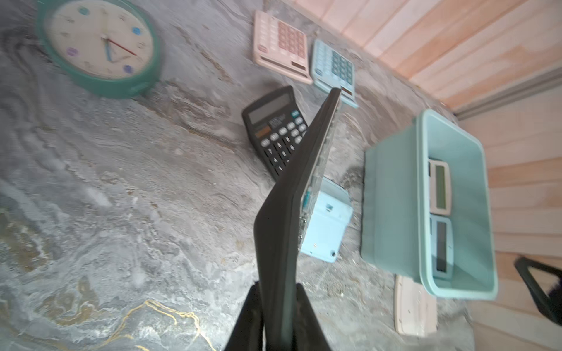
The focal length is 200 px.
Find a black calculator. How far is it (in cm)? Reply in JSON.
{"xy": [274, 121], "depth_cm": 34.8}
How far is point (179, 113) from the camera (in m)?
0.311
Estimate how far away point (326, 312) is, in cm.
36.4
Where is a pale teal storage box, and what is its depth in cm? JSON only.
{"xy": [395, 235], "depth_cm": 34.1}
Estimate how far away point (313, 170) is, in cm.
10.3
